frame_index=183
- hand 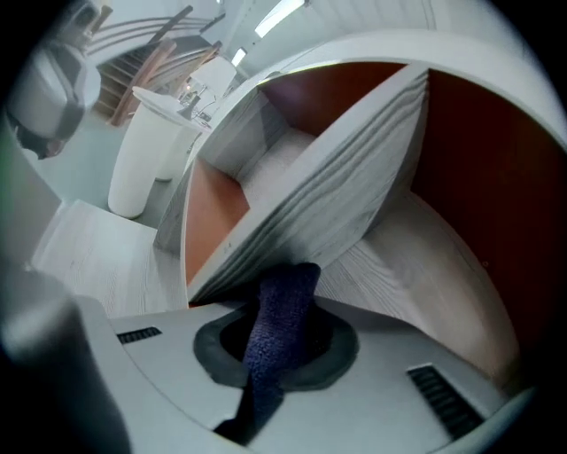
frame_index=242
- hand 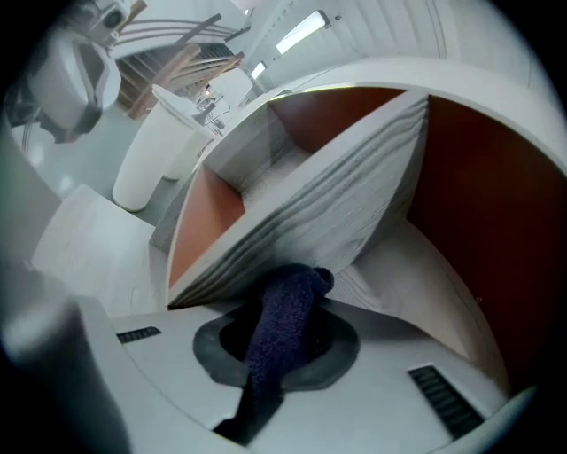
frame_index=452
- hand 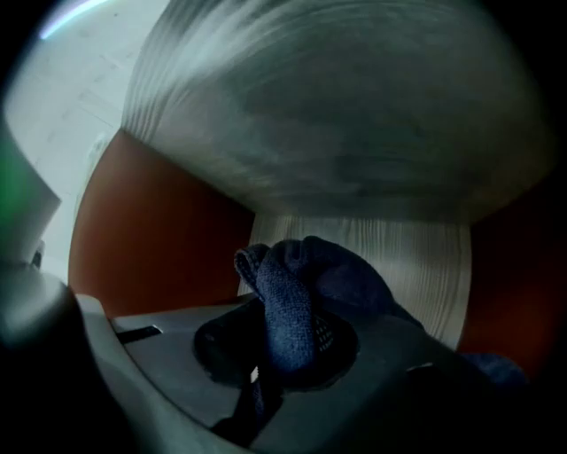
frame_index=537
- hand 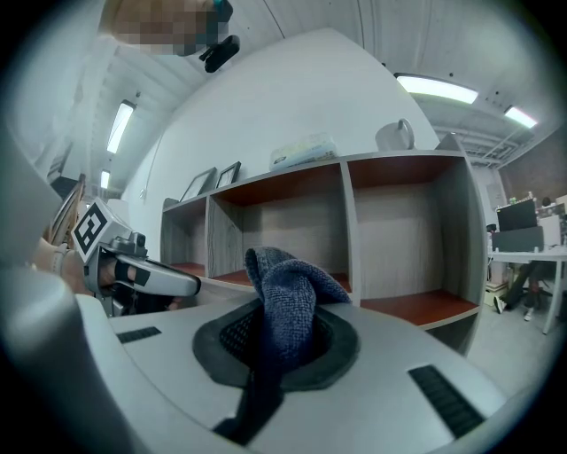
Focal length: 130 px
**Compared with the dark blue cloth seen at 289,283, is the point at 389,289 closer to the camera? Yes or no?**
no

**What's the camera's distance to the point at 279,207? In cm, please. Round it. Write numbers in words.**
thirty-eight centimetres

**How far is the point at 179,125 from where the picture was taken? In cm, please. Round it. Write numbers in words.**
ninety-three centimetres

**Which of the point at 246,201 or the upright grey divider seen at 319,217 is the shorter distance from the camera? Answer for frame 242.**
the upright grey divider seen at 319,217

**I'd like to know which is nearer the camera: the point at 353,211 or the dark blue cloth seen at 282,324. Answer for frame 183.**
the dark blue cloth seen at 282,324

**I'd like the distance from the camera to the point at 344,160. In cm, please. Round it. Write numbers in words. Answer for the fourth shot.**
twenty centimetres

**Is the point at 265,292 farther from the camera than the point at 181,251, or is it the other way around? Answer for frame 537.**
the point at 181,251

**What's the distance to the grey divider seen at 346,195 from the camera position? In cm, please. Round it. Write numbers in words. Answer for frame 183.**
seven centimetres

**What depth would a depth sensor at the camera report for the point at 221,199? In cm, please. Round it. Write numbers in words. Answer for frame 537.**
thirty-four centimetres

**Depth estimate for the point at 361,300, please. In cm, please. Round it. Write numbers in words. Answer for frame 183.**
twelve centimetres

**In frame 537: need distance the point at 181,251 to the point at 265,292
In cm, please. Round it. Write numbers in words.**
sixty centimetres

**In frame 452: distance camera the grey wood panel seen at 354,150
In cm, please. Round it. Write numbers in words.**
five centimetres

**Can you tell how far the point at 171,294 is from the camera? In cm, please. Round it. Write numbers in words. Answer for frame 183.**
twenty-nine centimetres

